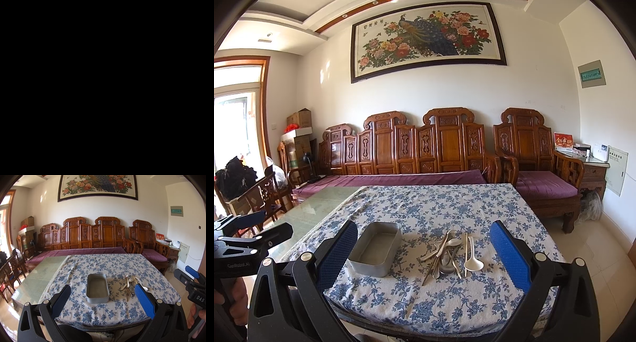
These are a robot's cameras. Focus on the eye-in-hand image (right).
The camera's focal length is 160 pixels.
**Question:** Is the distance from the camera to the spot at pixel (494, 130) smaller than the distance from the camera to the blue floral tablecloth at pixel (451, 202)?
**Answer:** no

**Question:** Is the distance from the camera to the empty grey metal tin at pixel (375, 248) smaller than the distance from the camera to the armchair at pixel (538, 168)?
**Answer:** yes

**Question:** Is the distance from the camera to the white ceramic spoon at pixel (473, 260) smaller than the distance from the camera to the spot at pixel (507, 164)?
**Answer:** yes

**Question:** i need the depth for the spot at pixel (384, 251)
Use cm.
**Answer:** about 49 cm

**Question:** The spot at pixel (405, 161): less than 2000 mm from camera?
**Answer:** yes

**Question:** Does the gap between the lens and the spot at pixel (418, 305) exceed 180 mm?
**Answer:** yes

